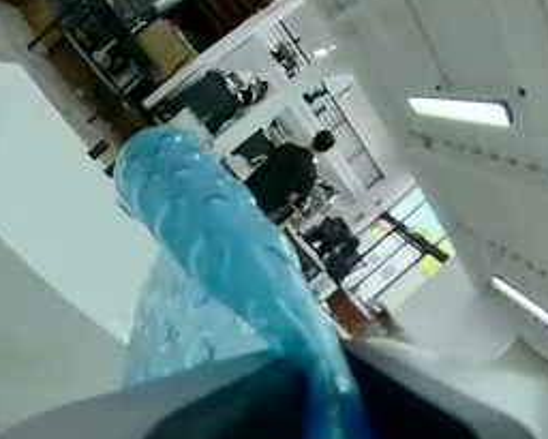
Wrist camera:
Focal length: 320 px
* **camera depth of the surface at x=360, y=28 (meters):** 3.8
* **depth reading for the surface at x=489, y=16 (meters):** 1.9
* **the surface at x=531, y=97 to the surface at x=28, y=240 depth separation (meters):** 1.3
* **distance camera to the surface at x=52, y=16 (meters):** 3.2
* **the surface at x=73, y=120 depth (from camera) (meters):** 3.0
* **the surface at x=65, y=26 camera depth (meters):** 3.1
